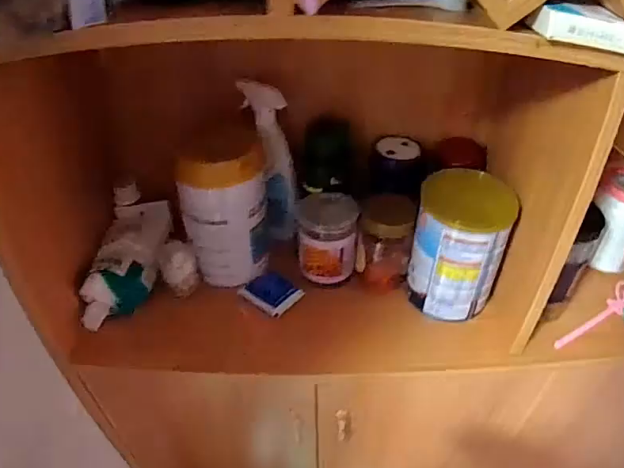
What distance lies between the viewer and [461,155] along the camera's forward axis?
740mm

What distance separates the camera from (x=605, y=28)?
0.33 metres

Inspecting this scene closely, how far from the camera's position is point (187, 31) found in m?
0.35

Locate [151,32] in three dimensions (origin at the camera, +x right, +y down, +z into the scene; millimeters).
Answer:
(-134, -163, 359)

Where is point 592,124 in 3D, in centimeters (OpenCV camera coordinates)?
(28.0, -11.4, 42.7)

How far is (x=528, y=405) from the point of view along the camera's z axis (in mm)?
717

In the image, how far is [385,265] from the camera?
705mm

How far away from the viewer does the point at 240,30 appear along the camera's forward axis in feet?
1.15

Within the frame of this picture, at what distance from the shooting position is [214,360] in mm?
751

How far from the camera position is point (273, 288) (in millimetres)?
740

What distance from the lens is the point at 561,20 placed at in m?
0.33

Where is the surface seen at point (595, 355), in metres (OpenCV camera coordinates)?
(0.458, 0.198, 0.681)
